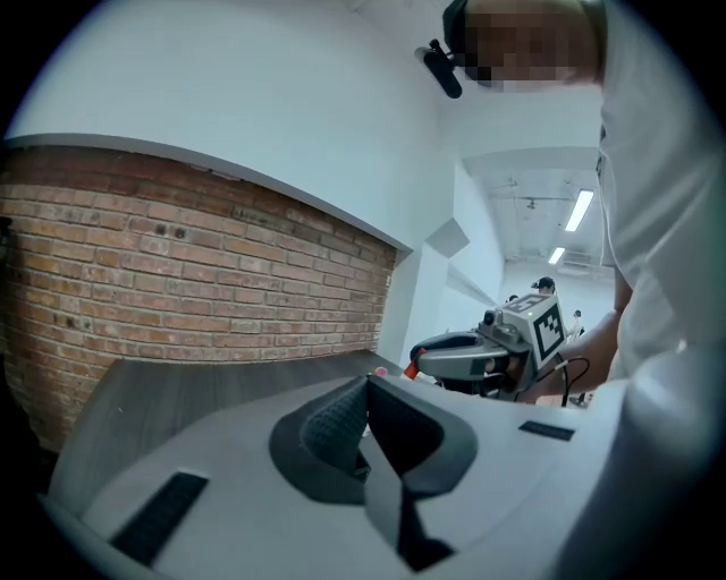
how far away is point (307, 369) from the camera in this shot
I need it in cm. Format: JSON
Answer:
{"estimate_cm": 65.0}
quick check: the red cap near (412, 368) or point (256, 237) closer to cam? Format: JSON
Answer:
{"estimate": "red cap near (412, 368)"}
Compared with point (234, 293), is point (499, 331) farther from the camera? Format: JSON
Answer:
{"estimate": false}
Distance of the red cap near (412, 368) relative to point (499, 331) in cm? Format: JSON
Answer:
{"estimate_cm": 12.4}
In this picture, how far from the camera is point (246, 246) in cm? Format: JSON
Answer:
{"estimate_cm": 52.4}
Compare point (292, 354) with point (353, 159): which one is closer to the camera? Format: JSON
Answer:
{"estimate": "point (353, 159)"}
How far is it from point (307, 369) over to point (234, 293) in cm? Format: JSON
Answer:
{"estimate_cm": 40.9}
